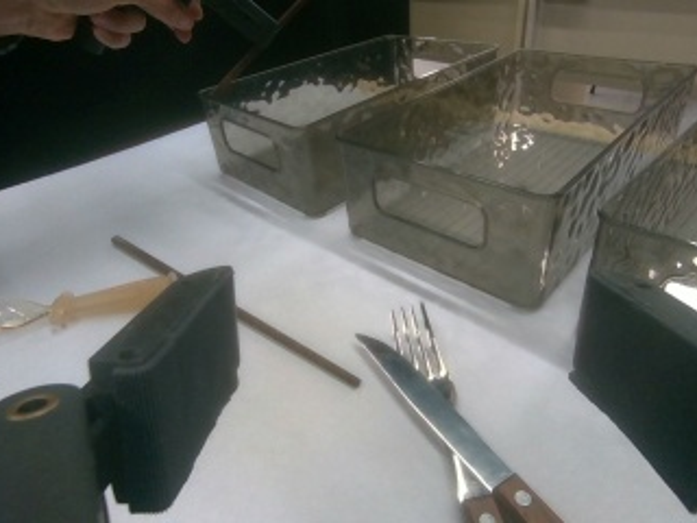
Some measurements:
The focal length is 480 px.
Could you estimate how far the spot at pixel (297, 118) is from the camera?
It's roughly 51.3 cm from the lens.

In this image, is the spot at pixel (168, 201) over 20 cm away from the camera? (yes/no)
yes

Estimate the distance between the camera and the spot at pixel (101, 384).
The spot at pixel (101, 384) sits about 6.4 cm away.

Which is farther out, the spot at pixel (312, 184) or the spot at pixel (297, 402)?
The spot at pixel (312, 184), it's more distant.

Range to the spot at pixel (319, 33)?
About 130.7 cm.

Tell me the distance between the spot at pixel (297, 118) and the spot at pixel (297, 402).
approx 35.6 cm

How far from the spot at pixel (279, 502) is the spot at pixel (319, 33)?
It comes to 132.9 cm.

